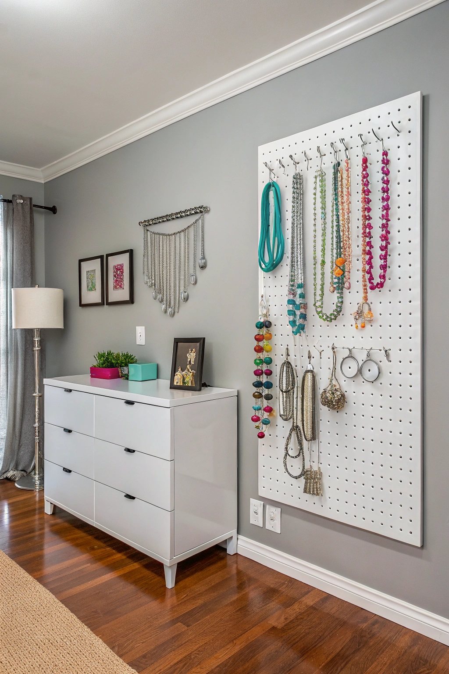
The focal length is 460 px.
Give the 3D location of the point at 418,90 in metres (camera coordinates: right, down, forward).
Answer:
(0.72, -0.91, 1.70)

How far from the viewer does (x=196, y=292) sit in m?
2.56

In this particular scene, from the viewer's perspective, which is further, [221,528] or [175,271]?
[175,271]

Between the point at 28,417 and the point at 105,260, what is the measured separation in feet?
4.81

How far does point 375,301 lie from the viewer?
1813 mm

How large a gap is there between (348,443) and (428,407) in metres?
0.37

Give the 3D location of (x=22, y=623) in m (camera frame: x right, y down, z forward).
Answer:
(-0.76, 1.08, 1.74)

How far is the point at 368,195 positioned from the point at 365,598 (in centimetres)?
160

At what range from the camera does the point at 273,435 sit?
218 cm

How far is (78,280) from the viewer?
11.6 feet

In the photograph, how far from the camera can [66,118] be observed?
9.19 ft

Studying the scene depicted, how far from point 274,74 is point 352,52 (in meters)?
0.40

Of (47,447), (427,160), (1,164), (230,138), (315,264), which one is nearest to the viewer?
(427,160)

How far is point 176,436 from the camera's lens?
6.66 feet

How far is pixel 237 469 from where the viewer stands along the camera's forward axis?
7.75ft

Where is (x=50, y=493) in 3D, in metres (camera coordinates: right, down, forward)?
(-1.06, 0.96, 2.82)

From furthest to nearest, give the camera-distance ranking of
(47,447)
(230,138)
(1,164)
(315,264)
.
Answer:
(1,164), (47,447), (230,138), (315,264)

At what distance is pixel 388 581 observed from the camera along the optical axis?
5.88ft

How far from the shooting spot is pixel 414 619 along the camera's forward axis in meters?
1.72

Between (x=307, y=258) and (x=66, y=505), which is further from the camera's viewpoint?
(x=66, y=505)

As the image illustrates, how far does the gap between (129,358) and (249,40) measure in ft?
5.93

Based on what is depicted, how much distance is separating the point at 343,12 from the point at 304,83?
30cm

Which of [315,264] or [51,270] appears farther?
[51,270]
